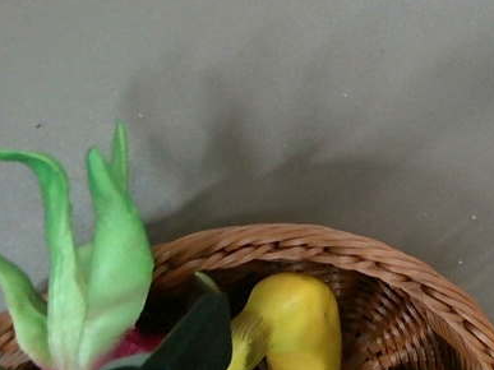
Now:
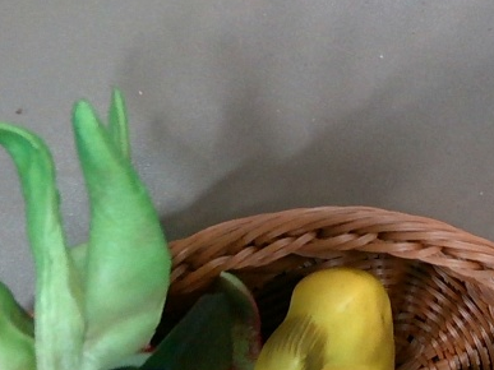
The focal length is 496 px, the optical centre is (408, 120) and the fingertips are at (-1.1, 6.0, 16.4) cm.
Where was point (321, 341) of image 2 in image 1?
[266, 330]
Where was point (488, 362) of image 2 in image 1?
[424, 359]
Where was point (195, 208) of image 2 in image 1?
[182, 214]
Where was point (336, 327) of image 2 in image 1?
[281, 320]
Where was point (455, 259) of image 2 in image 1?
[386, 272]
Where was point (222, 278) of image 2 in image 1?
[196, 277]
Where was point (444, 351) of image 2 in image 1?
[387, 347]
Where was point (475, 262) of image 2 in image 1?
[403, 275]
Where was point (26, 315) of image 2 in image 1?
[39, 297]
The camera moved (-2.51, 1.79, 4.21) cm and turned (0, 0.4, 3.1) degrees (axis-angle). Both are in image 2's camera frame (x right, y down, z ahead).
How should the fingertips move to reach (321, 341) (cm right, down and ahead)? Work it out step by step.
Same point in image 1: (266, 330)
Lens distortion: small
With the camera's turn undone = (266, 330) rotated by (0, -0.4, -3.1) degrees = (274, 338)
Parallax in x = 274 - 321 = -47 px
Pixels from centre = 274 - 408 = -134 px
Depth = (focal length · move right - pixels from centre · move ahead) / parallax = (496 · (-2.51) - (-134) · 4.21) / (-47) = (-1244.96 - (-564.14)) / (-47) = -680.82 / (-47) = 14.5 cm
Right of the camera = (x - centre x) · depth / focal length = (321 - 408) · 14.5 / 496 = -2.5 cm
Down from the camera = (y - centre y) · depth / focal length = (341 - 120) · 14.5 / 496 = 6.5 cm
Offset = (right, down, depth) - fingertips = (-2.5, 6.5, 14.5) - (-1.1, 6.0, 16.4) = (-1.4, 0.5, -1.9) cm
Between the fingers? yes
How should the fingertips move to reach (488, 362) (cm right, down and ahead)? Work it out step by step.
Same point in image 1: (424, 359)
Lens distortion: small
With the camera's turn undone = (424, 359) rotated by (0, -0.4, -3.1) degrees = (433, 358)
Parallax in x = 433 - 488 = -55 px
Pixels from centre = 433 - 408 = 25 px
Depth = (focal length · move right - pixels from centre · move ahead) / parallax = (496 · (-2.51) - 25 · 4.21) / (-55) = (-1244.96 - 105.25) / (-55) = -1350.21 / (-55) = 24.5 cm
Right of the camera = (x - centre x) · depth / focal length = (488 - 408) · 24.5 / 496 = 4.0 cm
Down from the camera = (y - centre y) · depth / focal length = (362 - 120) · 24.5 / 496 = 12.0 cm
Offset = (right, down, depth) - fingertips = (4.0, 12.0, 24.5) - (-1.1, 6.0, 16.4) = (5.1, 6.0, 8.1) cm
Between the fingers? no
